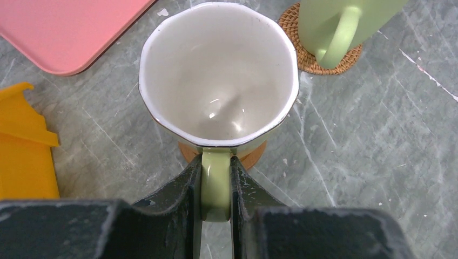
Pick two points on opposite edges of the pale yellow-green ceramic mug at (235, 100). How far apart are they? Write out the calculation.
Real size: about 7.1 cm
Edges: (170, 133), (297, 69)
Size in pixels = sqrt((297 - 170)^2 + (133 - 69)^2) = 142 px
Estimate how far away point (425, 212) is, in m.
0.228
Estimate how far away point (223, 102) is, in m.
0.181
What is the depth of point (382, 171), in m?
0.237
